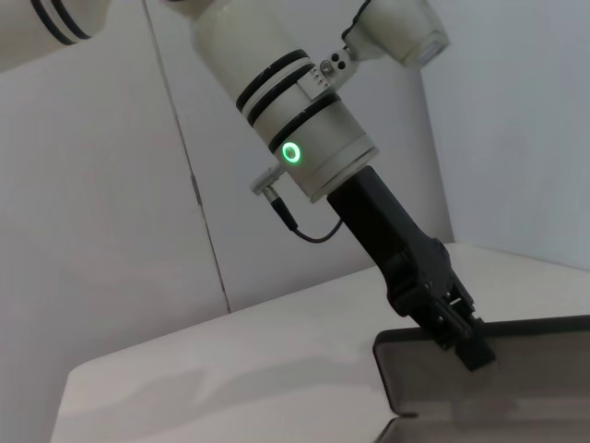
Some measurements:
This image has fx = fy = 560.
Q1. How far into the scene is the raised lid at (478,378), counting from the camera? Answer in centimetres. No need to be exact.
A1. 43 cm

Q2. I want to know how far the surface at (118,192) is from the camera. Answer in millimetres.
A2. 792 mm

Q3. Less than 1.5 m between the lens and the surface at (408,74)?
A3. yep

